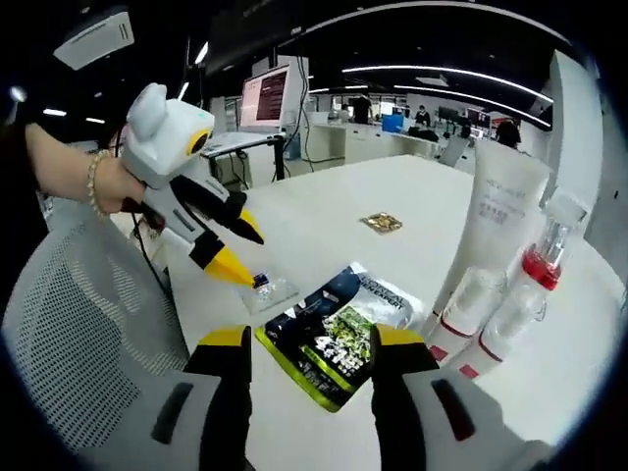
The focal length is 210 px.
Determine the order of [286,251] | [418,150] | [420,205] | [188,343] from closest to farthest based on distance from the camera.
[188,343] < [286,251] < [420,205] < [418,150]

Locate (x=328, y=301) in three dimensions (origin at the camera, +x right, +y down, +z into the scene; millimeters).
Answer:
(19, 74, 226)

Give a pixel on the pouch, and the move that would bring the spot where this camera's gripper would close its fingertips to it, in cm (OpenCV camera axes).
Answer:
(335, 334), offset (1.3, 4.2, 6.3)

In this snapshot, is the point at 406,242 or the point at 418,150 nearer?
the point at 406,242

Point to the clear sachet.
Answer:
(265,288)

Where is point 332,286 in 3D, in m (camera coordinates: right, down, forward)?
(0.026, 0.060, 0.247)

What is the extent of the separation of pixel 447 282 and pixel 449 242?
210 mm

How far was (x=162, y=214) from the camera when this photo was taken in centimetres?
14.5

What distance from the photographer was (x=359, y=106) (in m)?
3.595

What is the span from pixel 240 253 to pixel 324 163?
3552 millimetres

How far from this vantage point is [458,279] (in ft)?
0.445

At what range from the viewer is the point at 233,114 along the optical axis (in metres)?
4.198

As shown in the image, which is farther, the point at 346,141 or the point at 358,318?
the point at 346,141

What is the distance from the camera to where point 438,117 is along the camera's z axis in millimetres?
3859

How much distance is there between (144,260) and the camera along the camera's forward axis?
9.44 inches

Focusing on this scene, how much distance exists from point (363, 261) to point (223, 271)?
0.190 meters

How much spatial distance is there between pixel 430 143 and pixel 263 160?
1999 millimetres

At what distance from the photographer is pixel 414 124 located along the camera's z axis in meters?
2.499

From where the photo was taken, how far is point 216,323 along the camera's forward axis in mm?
204
